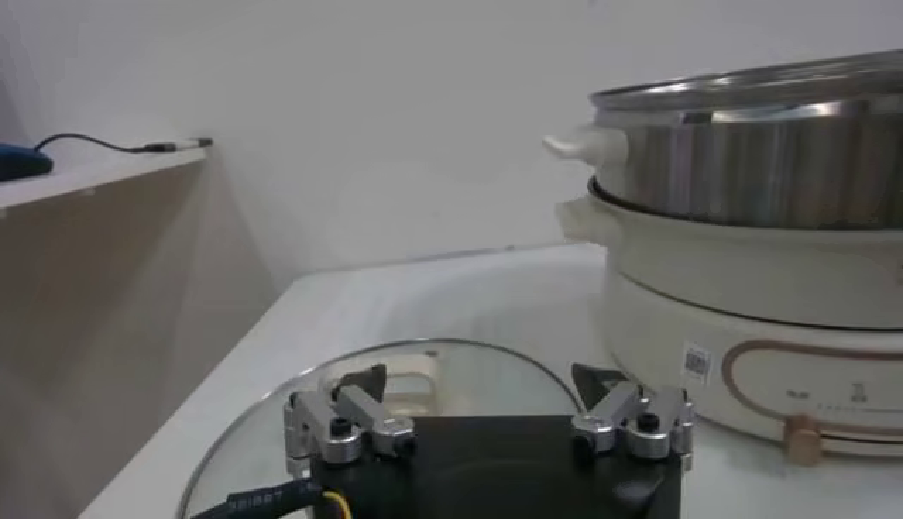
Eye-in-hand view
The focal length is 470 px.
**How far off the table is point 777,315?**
94mm.

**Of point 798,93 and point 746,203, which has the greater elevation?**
Point 798,93.

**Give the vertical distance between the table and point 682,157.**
185mm.

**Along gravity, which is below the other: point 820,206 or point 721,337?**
Point 721,337.

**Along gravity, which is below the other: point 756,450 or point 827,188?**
Point 756,450.

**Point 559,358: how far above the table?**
0mm.

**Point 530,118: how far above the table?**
186mm.

